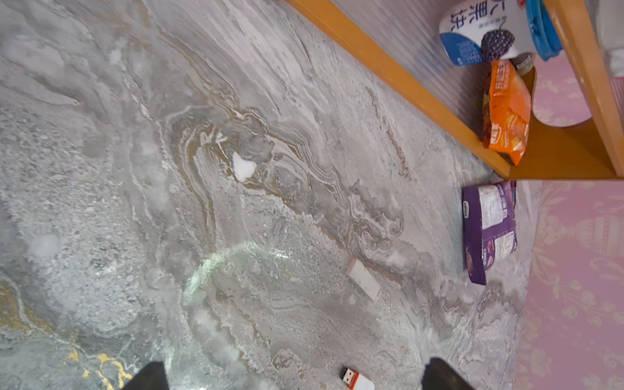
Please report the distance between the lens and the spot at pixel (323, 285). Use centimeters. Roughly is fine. About 29 cm
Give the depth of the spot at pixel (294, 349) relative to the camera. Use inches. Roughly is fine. About 11 in
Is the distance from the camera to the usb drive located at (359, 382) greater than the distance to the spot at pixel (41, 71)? Yes
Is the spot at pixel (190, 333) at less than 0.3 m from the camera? Yes
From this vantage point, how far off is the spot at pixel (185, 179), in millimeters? About 204 mm
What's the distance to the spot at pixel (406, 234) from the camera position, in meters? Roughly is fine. About 0.38 m
